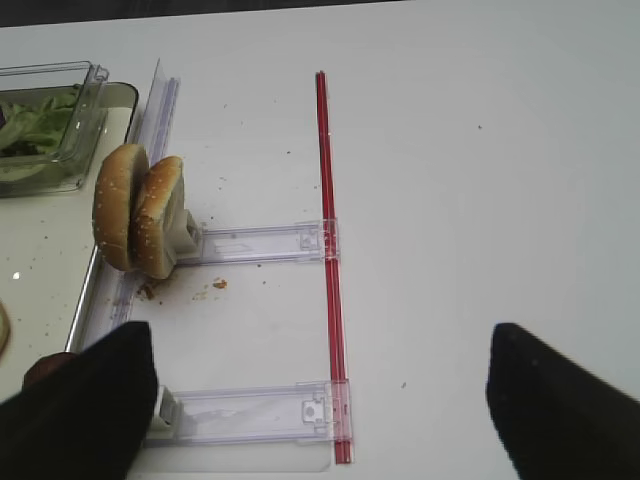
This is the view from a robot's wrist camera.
**Question:** how far ahead of the gripper tips is the red strip along its axis
(Unit: millimeters)
**Answer:** 253 mm or so.

**Question:** I need to line up with the red strip. How far sideways in millimeters?
**Answer:** Estimate: 10 mm to the right.

